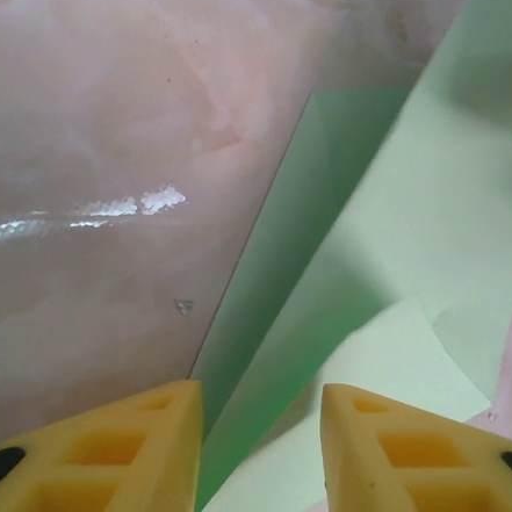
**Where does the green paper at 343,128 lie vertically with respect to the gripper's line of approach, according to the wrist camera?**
4.1 cm up

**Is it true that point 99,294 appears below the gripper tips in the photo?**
No

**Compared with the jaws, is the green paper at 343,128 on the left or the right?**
Right

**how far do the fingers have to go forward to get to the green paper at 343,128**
6.7 cm

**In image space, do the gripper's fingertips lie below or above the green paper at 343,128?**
Below

